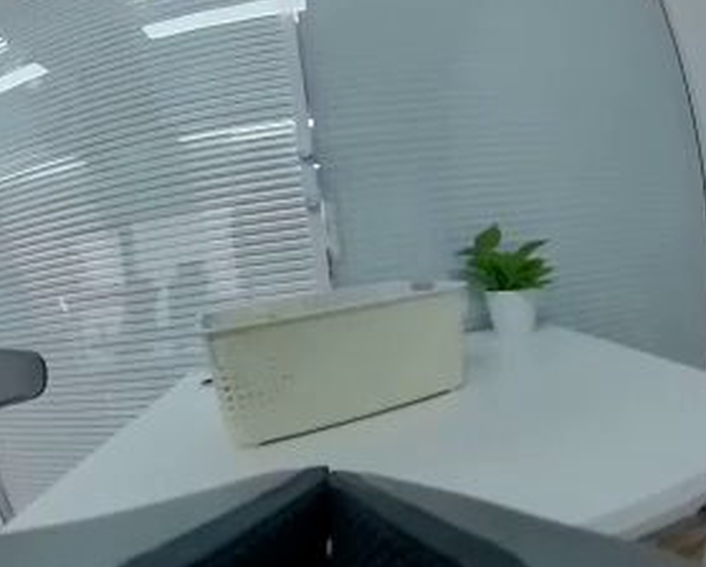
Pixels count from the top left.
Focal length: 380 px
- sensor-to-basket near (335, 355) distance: 0.430m
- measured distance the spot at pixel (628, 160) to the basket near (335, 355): 0.909m
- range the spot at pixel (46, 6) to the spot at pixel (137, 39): 0.351m
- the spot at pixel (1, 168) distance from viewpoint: 0.750m
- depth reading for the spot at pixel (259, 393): 0.400m
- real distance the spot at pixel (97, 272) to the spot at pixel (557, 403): 0.928m
